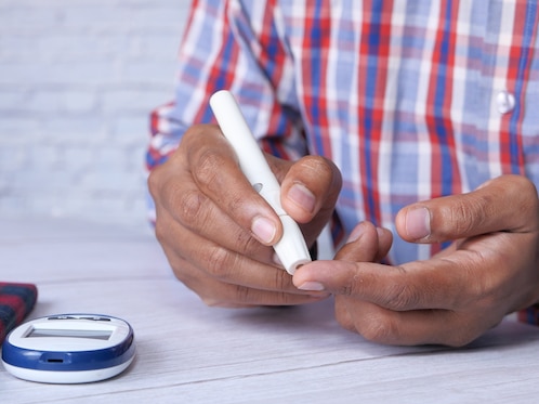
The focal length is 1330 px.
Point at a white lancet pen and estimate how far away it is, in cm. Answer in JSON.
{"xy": [260, 177], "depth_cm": 75.3}
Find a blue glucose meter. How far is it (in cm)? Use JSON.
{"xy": [69, 349], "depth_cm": 66.9}
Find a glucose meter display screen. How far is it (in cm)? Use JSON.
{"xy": [68, 334], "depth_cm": 70.4}
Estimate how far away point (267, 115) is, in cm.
101.8
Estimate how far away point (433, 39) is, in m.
0.94
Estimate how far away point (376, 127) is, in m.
0.97
